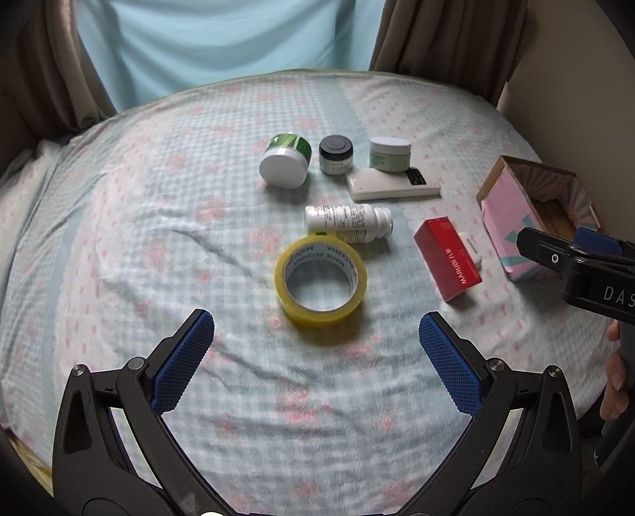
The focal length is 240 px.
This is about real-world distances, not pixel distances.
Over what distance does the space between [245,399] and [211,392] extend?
0.124 ft

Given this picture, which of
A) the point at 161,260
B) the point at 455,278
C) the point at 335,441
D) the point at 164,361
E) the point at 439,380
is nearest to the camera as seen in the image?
the point at 164,361

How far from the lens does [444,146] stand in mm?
434

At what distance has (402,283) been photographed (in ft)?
0.93

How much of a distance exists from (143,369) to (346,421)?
0.21m

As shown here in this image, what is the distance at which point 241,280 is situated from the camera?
0.28 meters

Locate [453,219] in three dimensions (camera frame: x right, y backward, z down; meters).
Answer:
(0.212, -0.341, -0.037)

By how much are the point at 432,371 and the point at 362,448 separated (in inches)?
4.42

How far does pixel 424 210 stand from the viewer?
1.139ft

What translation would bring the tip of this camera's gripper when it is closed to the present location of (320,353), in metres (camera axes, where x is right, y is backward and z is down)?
(0.003, -0.103, 0.079)

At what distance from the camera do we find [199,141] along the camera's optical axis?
1.361 ft

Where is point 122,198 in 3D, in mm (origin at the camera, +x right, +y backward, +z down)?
(-360, -338, -81)

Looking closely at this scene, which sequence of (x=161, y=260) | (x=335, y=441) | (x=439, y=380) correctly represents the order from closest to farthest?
(x=335, y=441), (x=439, y=380), (x=161, y=260)

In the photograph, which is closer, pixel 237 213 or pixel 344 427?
pixel 344 427

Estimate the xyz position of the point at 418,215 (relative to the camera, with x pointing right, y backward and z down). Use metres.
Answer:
(0.148, -0.341, -0.041)

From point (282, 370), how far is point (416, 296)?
175 mm

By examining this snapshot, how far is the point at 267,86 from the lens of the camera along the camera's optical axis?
1.751 ft

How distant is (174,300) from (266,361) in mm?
134

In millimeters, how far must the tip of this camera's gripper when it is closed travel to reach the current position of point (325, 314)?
101

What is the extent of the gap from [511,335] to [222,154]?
53.9 cm

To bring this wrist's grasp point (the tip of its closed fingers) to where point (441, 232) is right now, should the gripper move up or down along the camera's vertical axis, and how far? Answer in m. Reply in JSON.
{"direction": "up", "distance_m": 0.048}

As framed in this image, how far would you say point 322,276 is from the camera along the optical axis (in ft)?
0.93

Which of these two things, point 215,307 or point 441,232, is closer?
point 215,307

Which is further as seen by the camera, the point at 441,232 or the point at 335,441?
the point at 441,232

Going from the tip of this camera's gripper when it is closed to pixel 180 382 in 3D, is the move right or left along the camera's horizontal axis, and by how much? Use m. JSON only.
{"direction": "left", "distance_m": 0.053}

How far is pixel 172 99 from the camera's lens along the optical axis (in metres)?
0.51

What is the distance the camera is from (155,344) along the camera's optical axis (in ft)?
0.73
